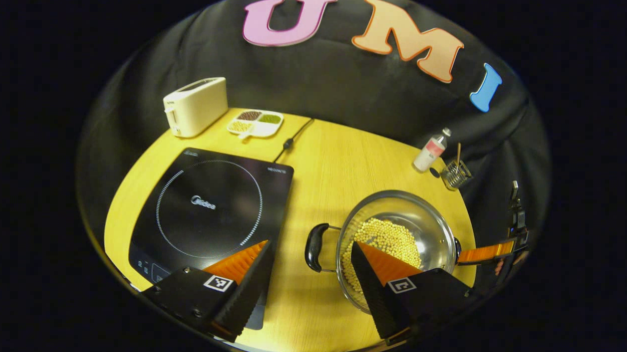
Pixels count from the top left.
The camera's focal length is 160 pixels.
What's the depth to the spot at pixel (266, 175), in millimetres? About 281 mm.
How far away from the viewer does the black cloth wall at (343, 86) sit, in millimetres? Depth: 411 mm.
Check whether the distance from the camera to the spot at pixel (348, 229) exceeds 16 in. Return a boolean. false
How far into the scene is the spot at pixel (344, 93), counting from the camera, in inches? It's roughly 17.0 in from the lens.
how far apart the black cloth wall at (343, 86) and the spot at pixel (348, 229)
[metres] I'd say 0.448 m.
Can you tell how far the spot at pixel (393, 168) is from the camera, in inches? Maybe 17.1 in.
